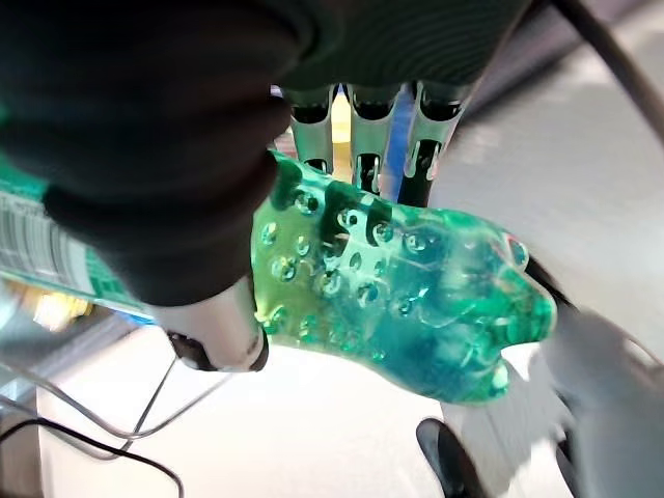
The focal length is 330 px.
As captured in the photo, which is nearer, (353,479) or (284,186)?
(284,186)

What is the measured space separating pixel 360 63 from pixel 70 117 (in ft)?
0.189

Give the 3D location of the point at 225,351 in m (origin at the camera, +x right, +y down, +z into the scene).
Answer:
(-0.024, 0.023, 0.088)

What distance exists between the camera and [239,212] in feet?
0.204

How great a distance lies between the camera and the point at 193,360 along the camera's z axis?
8.9 centimetres

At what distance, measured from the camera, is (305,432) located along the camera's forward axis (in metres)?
0.720

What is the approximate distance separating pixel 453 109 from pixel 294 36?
98mm

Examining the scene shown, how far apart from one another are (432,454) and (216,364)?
0.693 metres

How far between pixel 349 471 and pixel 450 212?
0.715 m

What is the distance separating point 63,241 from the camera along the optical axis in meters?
0.109

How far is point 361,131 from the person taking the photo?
0.150 m

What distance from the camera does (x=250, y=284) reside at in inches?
3.31

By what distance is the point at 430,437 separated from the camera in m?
0.646

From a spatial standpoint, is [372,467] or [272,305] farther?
[372,467]

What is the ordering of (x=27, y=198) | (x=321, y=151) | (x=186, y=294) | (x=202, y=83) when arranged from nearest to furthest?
1. (x=202, y=83)
2. (x=186, y=294)
3. (x=27, y=198)
4. (x=321, y=151)

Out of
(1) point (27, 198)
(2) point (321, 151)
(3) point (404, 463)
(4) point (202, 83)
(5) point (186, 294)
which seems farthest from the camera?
(3) point (404, 463)

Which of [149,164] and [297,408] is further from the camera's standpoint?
[297,408]

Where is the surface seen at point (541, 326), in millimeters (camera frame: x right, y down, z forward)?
(76, 21, 111)

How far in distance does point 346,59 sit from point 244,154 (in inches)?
1.39

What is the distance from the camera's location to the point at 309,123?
14.7 cm

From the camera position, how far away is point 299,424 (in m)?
0.727

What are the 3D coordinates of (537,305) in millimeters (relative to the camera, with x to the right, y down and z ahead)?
(75, 14, 111)

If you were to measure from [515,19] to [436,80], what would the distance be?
0.019 meters
